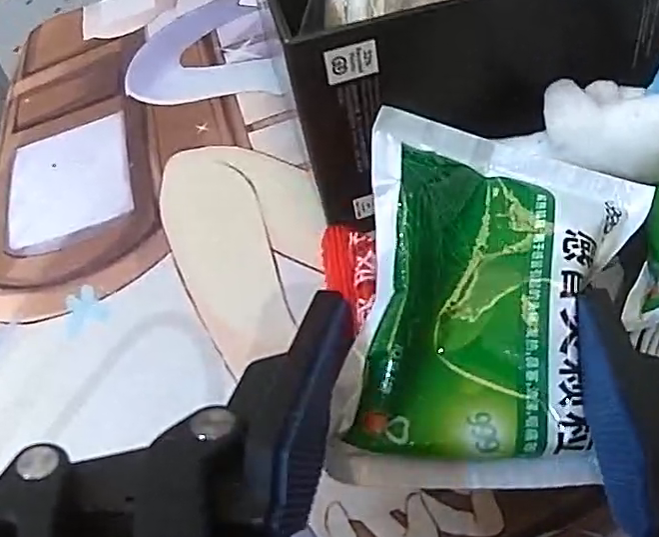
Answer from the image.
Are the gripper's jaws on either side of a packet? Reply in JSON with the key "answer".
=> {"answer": "yes"}
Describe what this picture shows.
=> A black and blue gripper is around a green and white packet with Chinese writing, above a surface printed with cartoon-style art, with a black box and a bit of a red packet behind it.
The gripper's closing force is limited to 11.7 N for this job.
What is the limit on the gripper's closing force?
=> 11.7 N
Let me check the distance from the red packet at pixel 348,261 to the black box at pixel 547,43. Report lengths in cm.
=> 8.1
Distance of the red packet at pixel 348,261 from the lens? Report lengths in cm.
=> 16.6
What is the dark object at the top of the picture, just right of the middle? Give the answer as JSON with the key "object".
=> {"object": "black box"}
